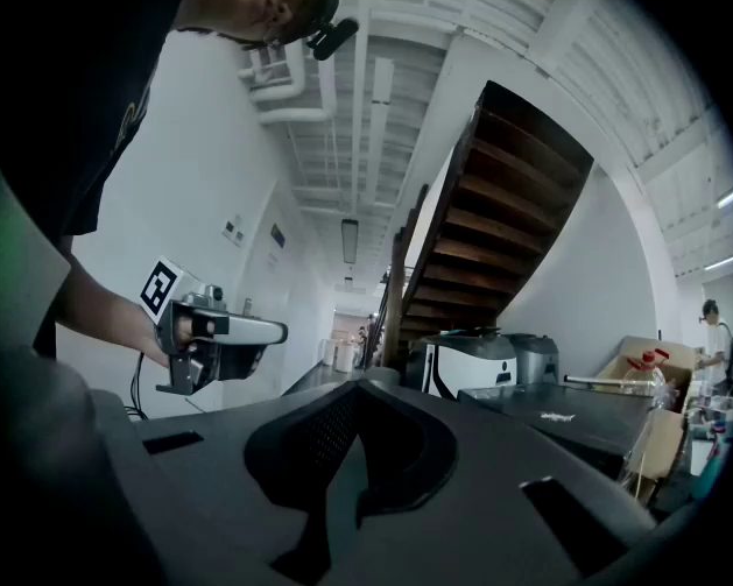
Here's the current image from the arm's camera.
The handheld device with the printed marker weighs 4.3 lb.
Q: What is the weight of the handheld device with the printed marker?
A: 4.3 lb
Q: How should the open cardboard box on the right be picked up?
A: Support it from underneath with both hands and keep it upright so nothing inside falls out.
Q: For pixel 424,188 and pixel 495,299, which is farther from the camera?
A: pixel 495,299
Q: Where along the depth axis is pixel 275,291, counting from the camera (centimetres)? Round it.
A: 163 centimeters
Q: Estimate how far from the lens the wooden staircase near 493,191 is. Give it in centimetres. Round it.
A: 108 centimeters
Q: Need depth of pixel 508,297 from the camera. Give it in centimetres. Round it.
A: 177 centimeters
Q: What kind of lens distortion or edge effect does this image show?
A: Fisheye curve with dark corners
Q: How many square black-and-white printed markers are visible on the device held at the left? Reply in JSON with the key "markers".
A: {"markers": 1}
